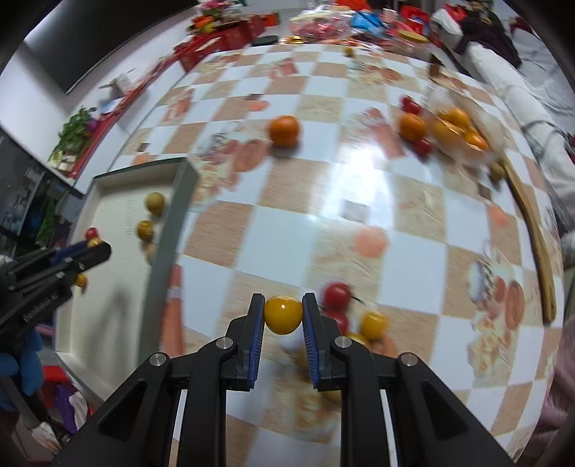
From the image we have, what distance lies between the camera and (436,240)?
0.558 ft

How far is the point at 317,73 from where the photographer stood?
29.0cm

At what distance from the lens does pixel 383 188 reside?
0.646 ft

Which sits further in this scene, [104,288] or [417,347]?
[104,288]

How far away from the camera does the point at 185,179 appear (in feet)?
0.704

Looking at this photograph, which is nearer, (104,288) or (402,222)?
(402,222)

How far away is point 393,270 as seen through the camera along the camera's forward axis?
0.559 feet

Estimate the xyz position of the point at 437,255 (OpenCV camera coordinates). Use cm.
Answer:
(14.2, 0.9, 16.5)

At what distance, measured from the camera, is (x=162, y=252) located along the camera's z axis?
0.622ft

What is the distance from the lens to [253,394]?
156 millimetres

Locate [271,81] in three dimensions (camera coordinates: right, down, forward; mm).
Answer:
(-18, -279, 300)

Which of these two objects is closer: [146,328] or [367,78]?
[146,328]

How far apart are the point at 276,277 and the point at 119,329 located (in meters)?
0.197

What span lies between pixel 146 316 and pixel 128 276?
0.260 feet

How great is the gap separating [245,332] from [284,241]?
12.2cm

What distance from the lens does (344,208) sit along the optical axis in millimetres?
198

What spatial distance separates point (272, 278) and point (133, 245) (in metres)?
0.179
